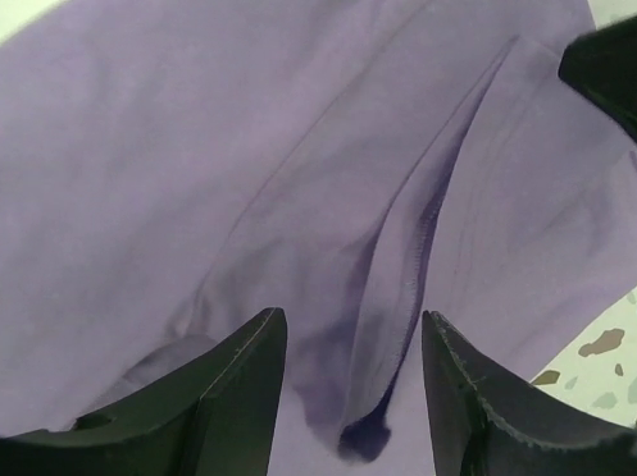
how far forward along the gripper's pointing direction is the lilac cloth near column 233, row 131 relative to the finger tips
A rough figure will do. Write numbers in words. Seven centimetres
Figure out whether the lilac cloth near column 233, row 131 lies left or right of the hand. Left
